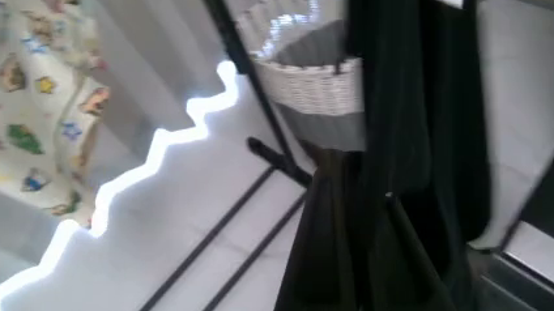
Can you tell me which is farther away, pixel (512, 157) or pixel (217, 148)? pixel (217, 148)
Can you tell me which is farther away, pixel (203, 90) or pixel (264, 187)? pixel (203, 90)
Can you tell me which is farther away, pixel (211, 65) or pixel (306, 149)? pixel (211, 65)
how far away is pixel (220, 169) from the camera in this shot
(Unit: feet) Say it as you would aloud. four feet
